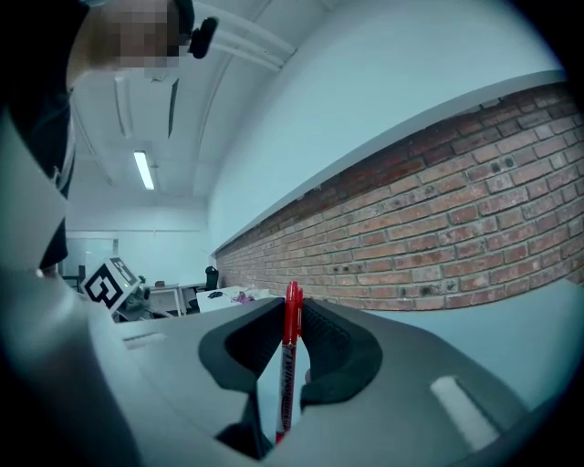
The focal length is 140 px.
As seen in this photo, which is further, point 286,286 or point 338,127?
point 286,286

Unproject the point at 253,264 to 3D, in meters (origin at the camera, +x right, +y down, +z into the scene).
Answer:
(-0.430, 0.336, 1.409)

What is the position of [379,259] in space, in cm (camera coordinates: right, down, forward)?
(35.0, 10.8, 51.1)

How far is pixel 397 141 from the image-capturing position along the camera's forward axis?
0.420m

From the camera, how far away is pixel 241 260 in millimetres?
1687

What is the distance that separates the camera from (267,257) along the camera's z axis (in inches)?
46.27

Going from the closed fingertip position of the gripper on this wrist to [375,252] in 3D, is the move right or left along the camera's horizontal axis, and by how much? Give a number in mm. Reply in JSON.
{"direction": "right", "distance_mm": 346}

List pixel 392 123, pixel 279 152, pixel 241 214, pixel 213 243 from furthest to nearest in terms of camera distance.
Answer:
pixel 213 243
pixel 241 214
pixel 279 152
pixel 392 123

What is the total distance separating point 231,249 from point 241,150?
140.4 centimetres

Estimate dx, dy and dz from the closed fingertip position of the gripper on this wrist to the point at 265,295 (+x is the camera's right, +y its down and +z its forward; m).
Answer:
(-0.205, 0.403, 0.850)

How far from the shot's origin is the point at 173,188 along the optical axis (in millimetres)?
2617

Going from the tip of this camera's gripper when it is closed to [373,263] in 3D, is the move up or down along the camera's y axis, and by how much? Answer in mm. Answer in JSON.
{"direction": "down", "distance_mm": 73}

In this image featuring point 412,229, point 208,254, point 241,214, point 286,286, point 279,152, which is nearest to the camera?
point 412,229

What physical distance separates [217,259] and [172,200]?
1.947 m

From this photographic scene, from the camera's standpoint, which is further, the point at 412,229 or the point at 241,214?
the point at 241,214

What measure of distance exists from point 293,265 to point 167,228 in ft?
11.509

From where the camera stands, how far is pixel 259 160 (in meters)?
0.991

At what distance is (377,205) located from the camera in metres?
0.515

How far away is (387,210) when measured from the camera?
484 mm

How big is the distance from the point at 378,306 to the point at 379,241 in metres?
0.281

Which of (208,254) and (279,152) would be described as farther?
(208,254)

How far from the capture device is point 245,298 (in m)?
0.986

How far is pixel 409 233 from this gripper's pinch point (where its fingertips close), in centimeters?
53.7

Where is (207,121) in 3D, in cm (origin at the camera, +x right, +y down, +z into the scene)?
(-117.0, -151.3, 138.7)

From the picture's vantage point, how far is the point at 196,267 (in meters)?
2.906

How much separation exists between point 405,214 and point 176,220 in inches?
160.74

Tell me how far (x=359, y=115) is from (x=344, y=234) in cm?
51.7
